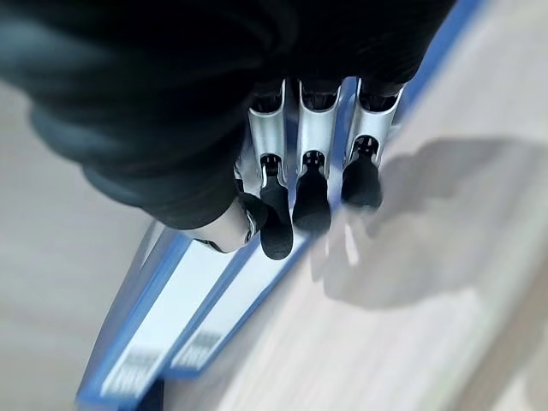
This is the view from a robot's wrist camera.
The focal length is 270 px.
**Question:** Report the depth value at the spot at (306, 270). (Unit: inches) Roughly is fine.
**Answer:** 9 in

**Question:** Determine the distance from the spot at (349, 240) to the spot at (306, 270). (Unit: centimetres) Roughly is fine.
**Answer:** 4 cm

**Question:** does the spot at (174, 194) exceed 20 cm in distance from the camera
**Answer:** no

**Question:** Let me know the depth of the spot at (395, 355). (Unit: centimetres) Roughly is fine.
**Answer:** 15 cm

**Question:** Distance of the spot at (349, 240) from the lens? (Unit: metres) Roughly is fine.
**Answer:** 0.20 m

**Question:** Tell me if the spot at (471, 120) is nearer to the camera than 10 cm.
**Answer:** no

